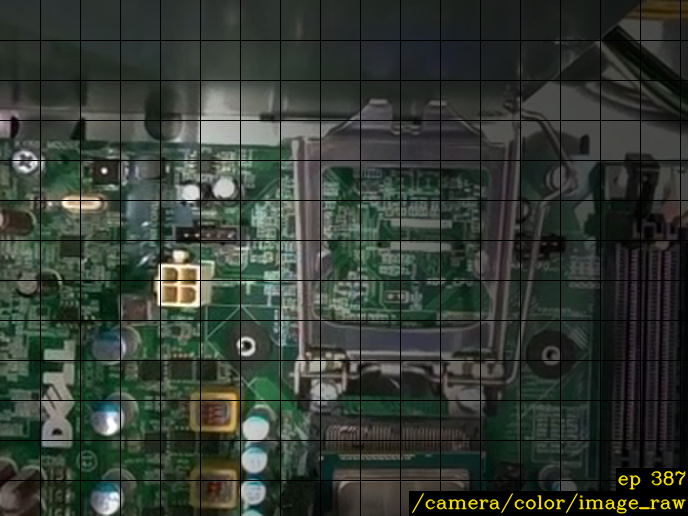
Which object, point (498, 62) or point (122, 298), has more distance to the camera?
Point (122, 298).

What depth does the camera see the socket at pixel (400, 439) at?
0.162 m.

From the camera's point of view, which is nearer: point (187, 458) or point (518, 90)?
Point (518, 90).

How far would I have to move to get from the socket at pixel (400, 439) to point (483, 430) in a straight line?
0.023 m.

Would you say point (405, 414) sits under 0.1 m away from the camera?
No.

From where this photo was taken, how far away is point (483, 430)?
0.172 m.

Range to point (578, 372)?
0.172 m.

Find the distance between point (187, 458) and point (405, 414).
0.055 m.

